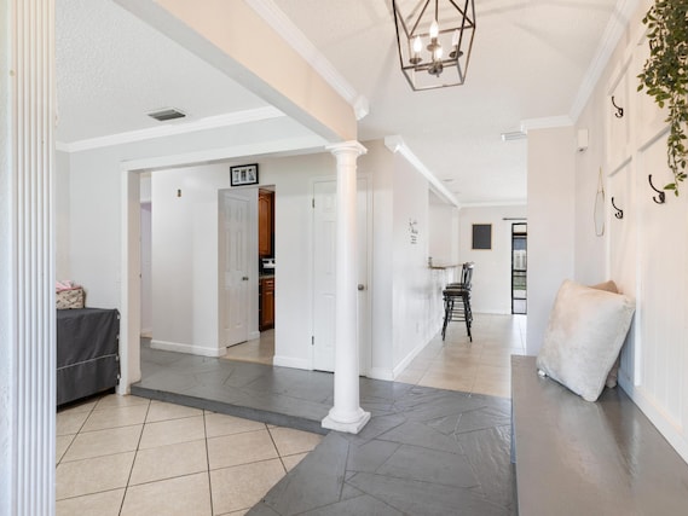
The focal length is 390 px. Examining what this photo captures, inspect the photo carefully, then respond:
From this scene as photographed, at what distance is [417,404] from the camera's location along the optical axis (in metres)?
3.16

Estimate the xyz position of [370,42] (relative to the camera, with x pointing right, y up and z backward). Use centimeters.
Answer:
(14, 113, -208)

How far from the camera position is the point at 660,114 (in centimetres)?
132

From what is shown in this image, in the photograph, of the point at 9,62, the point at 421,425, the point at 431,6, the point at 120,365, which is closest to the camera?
the point at 9,62

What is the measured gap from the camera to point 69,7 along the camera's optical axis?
178 cm

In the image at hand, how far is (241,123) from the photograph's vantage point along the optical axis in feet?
10.4

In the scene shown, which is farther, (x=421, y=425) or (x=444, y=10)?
(x=421, y=425)

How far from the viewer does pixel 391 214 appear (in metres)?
3.74

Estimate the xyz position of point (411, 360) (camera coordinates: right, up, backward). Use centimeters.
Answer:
(77, -117, -447)

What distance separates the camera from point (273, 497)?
198cm

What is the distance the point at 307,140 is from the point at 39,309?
2.28 m

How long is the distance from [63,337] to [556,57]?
4005 mm

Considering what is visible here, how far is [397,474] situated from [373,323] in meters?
1.74

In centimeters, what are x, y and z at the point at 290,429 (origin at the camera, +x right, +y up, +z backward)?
(-38, -124, -284)

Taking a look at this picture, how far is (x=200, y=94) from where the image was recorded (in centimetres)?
275

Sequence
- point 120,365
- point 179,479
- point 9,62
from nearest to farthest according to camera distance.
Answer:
point 9,62, point 179,479, point 120,365

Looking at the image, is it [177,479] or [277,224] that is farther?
[277,224]

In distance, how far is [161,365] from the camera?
4177 mm

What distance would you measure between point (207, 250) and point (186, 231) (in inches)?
15.7

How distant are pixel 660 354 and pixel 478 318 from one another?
6418 millimetres

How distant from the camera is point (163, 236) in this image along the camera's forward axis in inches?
192

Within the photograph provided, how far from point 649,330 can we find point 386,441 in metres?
1.65

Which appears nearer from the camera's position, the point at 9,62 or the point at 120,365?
the point at 9,62
